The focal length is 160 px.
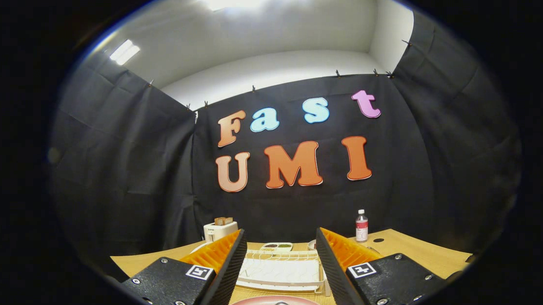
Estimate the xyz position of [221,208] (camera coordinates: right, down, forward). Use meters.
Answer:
(-0.352, 0.438, 1.002)

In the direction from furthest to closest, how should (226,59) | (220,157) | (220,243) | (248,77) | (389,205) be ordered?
(226,59)
(248,77)
(220,157)
(389,205)
(220,243)

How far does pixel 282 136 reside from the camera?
3.403 feet

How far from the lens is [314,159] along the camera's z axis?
917 millimetres

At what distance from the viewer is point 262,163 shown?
1.01m

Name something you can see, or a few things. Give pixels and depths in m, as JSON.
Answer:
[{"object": "white dish rack", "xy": [280, 271], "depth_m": 0.376}]

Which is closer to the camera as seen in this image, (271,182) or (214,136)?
(271,182)

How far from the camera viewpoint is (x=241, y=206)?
37.93 inches

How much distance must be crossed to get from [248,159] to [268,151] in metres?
0.15

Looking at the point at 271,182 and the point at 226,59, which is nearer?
the point at 271,182

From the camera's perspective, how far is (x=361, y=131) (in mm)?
878

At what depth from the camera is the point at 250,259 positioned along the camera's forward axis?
0.48 metres

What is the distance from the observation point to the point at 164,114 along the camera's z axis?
110.4 cm

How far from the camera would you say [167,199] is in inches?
35.32

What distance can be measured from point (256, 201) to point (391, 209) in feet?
2.71

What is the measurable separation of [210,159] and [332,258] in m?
1.21

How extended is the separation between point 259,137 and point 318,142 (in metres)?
0.40

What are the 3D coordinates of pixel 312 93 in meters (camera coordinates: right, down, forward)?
(0.298, -0.503, 1.081)
